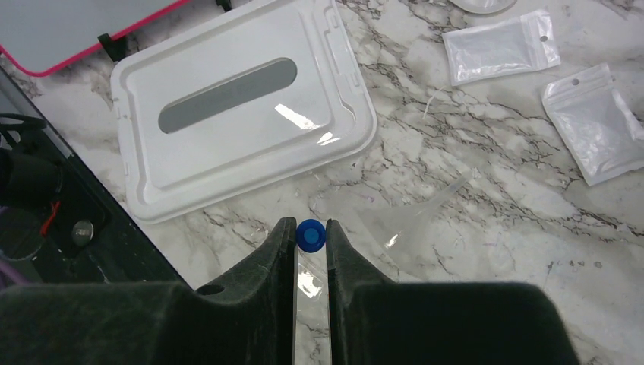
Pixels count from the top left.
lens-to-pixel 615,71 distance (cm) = 29.5
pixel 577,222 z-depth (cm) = 27.9
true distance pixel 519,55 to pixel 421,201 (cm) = 16.8
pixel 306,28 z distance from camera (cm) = 35.6
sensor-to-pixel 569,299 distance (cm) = 27.1
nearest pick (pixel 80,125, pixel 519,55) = pixel 519,55
